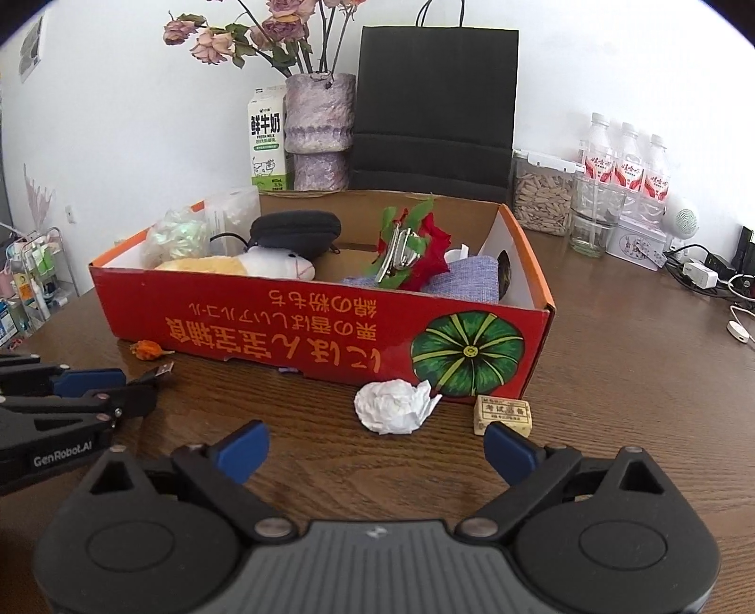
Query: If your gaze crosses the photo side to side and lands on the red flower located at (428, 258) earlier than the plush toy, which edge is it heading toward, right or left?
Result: left
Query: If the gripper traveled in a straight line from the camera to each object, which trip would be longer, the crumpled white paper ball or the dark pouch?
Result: the dark pouch
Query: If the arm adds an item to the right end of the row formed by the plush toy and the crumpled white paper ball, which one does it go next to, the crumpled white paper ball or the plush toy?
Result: the crumpled white paper ball
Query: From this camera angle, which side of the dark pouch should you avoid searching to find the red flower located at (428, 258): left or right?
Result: left
